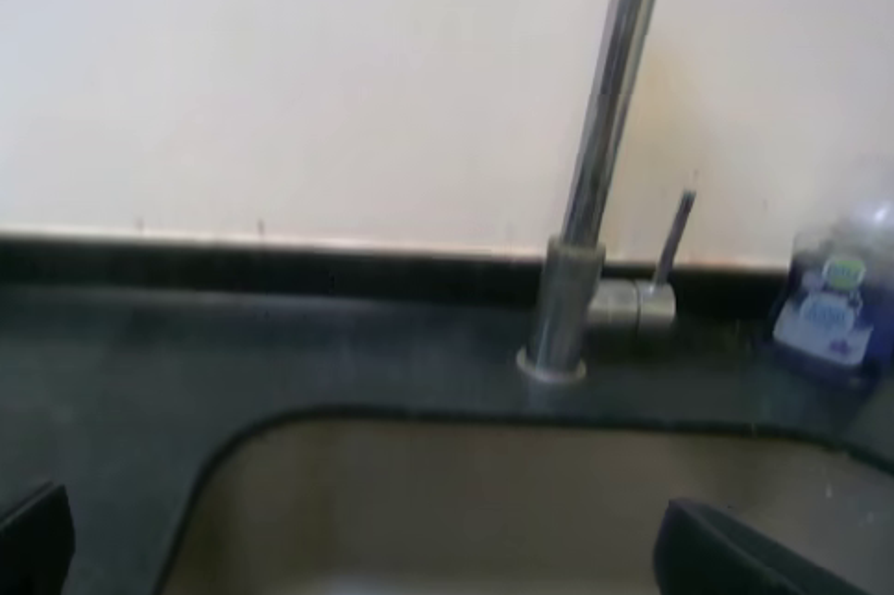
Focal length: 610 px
1. how far forward must the claw go to be level with the faucet
Answer in centimetres. Digits only.
27.8
2. Align with the faucet: left or right?
right
